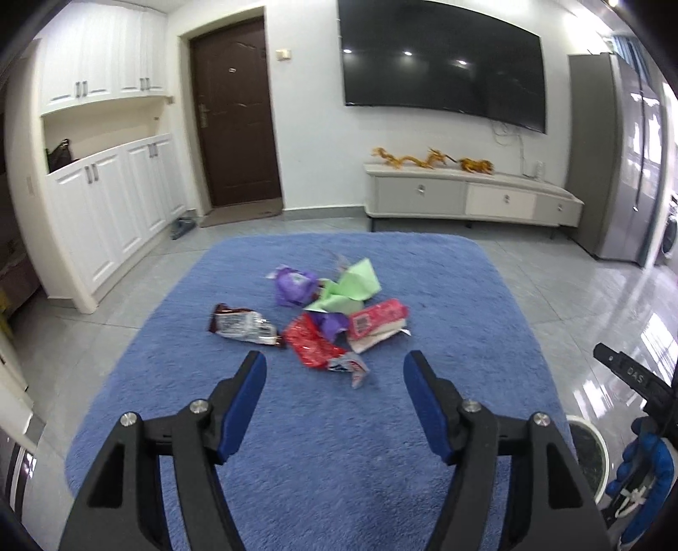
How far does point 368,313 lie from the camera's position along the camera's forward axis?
0.980 feet

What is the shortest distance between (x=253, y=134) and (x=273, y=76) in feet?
2.77

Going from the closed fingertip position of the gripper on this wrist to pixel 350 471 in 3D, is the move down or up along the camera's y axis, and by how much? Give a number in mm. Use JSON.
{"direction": "down", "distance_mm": 119}

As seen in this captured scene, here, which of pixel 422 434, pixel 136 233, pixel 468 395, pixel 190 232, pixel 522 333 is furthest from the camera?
pixel 190 232

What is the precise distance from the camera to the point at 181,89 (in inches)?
62.00

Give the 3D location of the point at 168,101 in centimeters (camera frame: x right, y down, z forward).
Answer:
(-157.0, -173.6, 159.8)

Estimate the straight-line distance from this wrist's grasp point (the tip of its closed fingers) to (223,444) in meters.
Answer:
0.08

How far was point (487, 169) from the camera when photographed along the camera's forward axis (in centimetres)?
142.6

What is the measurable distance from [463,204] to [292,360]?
1.58 m

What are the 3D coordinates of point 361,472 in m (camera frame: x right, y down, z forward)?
(0.022, 0.155, 0.174)

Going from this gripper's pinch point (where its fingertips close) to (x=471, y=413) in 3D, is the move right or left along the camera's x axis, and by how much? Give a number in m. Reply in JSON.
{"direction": "right", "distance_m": 0.044}

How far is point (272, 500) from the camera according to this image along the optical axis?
0.15m

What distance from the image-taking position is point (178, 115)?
170.4cm

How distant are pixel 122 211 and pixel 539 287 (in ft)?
8.89

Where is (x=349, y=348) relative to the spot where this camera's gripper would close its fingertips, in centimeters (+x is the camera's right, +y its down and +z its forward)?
(1.6, 3.7, 16.1)

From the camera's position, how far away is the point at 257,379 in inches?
3.92

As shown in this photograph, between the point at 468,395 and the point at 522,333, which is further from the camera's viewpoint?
the point at 522,333

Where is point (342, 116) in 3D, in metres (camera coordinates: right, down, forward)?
(0.042, -1.098, 1.438)

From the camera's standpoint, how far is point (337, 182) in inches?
67.48

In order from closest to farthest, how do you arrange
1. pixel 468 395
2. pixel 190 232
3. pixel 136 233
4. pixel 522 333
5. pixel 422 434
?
pixel 422 434 → pixel 468 395 → pixel 522 333 → pixel 136 233 → pixel 190 232

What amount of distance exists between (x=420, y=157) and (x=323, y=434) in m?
1.78

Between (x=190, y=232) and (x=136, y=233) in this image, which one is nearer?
(x=136, y=233)

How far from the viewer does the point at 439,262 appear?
424mm

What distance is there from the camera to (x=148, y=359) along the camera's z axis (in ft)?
0.93

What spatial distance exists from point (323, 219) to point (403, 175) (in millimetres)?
705

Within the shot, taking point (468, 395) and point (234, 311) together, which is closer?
point (468, 395)

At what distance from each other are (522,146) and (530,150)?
8.8 centimetres
